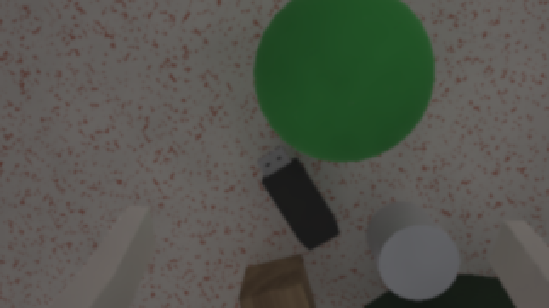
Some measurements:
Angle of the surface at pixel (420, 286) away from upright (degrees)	90
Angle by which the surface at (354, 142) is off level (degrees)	41
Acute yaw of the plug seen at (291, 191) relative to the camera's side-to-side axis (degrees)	58
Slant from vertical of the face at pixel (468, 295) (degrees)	0
